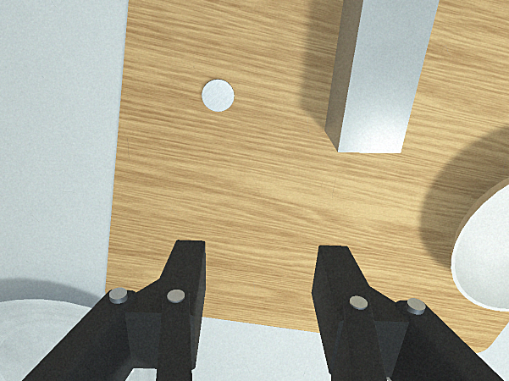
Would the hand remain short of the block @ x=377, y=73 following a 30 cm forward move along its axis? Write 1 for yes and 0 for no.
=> 0
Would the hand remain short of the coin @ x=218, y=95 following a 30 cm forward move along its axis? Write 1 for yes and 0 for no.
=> 0
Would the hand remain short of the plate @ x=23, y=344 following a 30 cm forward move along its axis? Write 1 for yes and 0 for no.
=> 0
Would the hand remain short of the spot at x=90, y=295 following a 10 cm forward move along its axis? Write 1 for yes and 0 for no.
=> 1
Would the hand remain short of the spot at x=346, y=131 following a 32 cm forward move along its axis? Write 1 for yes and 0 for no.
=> 0
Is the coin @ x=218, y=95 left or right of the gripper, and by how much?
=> left: 2.5 cm
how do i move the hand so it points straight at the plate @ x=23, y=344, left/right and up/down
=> left: 23.2 cm, then down: 24.3 cm
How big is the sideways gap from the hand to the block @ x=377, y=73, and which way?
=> right: 7.7 cm
